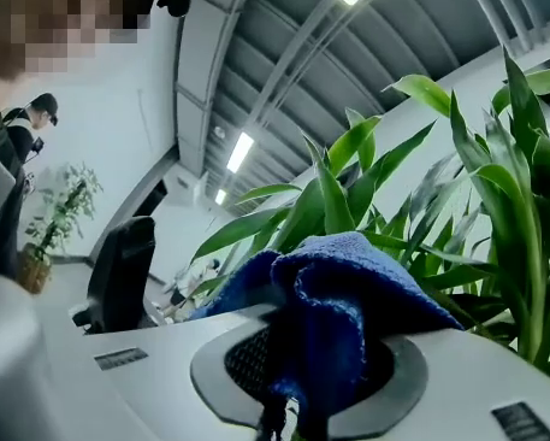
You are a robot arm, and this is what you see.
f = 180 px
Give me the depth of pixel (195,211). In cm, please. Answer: 576.4
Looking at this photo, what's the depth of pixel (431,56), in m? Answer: 0.833
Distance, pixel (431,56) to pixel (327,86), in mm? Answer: 1095
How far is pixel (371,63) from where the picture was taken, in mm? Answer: 1202
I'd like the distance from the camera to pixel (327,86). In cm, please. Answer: 164.0
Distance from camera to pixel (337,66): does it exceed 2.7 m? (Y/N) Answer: N
